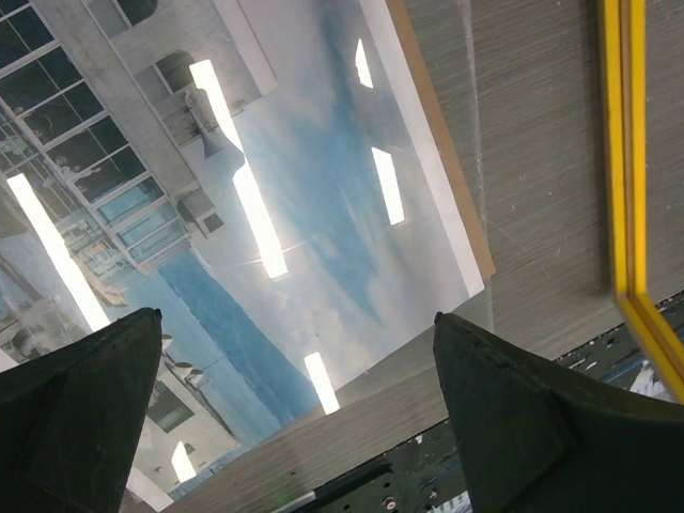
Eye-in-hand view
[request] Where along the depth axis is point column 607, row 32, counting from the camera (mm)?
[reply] The depth is 328 mm.
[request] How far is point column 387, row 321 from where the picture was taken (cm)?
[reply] Somewhere near 34.6 cm.
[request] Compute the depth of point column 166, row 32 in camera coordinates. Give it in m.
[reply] It's 0.220 m away.
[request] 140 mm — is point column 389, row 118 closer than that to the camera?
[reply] No.
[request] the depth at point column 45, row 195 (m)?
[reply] Roughly 0.223 m.
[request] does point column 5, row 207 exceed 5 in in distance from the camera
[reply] Yes.
